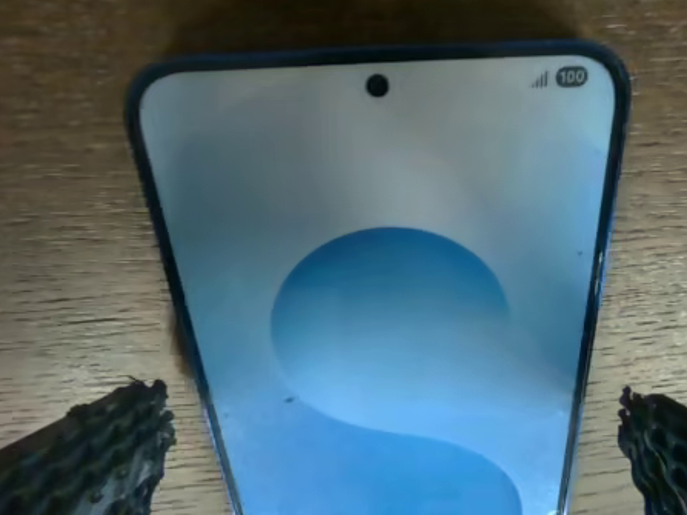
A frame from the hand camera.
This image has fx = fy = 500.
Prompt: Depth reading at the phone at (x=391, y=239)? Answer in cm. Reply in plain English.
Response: The depth is 8.2 centimeters.

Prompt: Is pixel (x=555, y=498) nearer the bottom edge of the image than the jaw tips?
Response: Yes.

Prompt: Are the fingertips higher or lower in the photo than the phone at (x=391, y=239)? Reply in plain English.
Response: The fingertips are lower in the photo.

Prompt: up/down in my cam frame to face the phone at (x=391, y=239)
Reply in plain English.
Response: Direction: up.

